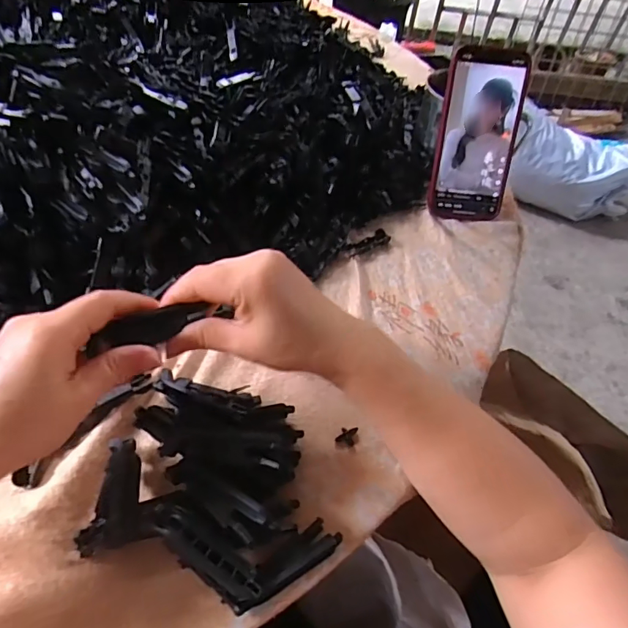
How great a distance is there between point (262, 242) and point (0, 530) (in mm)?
267

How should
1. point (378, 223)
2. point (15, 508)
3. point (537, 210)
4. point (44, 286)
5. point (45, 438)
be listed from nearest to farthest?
point (45, 438) → point (15, 508) → point (44, 286) → point (378, 223) → point (537, 210)

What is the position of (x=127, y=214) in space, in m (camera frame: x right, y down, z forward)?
(-0.145, -0.077, 0.361)

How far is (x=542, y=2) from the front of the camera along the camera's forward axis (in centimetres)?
142.7

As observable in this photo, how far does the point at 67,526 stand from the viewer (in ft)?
0.930

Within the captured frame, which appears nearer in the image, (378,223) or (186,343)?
(186,343)

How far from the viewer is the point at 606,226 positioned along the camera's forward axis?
1.285 m

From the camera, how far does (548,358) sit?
1213 mm

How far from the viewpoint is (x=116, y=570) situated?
273 mm

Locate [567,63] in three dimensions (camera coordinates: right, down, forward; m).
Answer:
(0.802, -0.792, 1.468)

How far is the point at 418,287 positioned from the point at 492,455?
0.170m

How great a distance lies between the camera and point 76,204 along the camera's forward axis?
35.8 cm

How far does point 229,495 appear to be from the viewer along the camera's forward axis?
273 mm

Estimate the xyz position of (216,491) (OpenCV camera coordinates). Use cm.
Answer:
(-5.8, 10.5, 27.5)

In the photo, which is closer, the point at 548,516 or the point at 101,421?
the point at 548,516

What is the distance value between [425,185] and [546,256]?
0.983m

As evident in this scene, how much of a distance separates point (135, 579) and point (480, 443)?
22.8cm

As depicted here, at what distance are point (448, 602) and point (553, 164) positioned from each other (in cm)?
115.1

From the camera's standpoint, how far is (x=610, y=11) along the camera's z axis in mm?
1344

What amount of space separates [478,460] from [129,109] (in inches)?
14.83

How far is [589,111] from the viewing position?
1489 mm

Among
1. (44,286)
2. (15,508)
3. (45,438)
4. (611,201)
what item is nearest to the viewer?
(45,438)

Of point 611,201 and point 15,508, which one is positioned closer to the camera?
point 15,508
